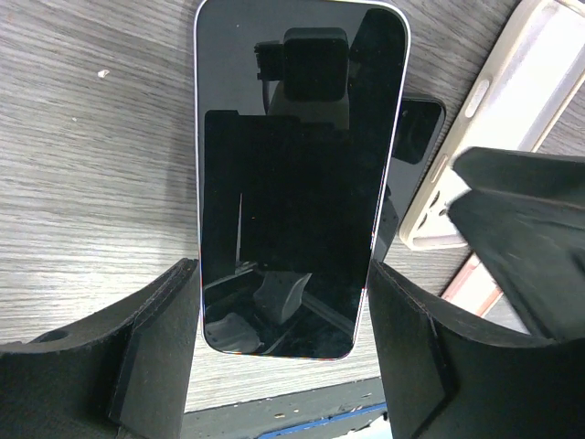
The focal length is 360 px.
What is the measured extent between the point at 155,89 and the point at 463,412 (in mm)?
130

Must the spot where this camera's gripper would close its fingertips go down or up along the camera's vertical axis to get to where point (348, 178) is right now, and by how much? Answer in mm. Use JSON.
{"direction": "up", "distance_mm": 34}

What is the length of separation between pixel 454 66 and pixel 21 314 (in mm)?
232

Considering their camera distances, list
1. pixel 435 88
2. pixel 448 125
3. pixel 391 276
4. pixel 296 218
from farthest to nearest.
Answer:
pixel 448 125 → pixel 435 88 → pixel 296 218 → pixel 391 276

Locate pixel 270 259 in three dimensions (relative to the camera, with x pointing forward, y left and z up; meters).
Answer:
(0.146, 0.009, -0.015)

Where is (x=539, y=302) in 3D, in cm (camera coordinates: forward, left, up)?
(11.1, -7.7, -2.5)

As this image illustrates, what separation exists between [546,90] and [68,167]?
25.6 cm

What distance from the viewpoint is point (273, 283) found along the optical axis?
0.151 metres

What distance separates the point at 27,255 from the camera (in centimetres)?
14.1

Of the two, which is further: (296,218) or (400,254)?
(400,254)

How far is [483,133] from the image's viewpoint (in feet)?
0.694

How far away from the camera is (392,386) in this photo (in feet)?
0.345

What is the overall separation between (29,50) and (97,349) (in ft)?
0.317

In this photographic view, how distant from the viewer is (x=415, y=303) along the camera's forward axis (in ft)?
0.303

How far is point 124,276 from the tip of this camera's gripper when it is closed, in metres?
0.078

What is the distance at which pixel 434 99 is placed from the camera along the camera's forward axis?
172mm

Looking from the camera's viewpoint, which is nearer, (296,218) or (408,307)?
(408,307)

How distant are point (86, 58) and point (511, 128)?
227 millimetres

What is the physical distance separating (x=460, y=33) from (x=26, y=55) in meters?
0.173

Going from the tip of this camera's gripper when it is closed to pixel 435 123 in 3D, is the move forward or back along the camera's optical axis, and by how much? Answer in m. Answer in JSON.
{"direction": "forward", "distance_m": 0.031}

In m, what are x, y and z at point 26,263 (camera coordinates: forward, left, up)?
(0.143, 0.108, -0.017)

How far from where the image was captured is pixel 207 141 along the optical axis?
0.129 meters

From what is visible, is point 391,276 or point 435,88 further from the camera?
point 435,88

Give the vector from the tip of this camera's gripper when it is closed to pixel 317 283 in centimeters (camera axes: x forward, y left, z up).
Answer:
(0.2, -1.4, -0.8)

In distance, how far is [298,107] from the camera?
124 mm

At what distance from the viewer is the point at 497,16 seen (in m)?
0.170

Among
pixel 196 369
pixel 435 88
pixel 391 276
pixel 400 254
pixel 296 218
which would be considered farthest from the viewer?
pixel 400 254
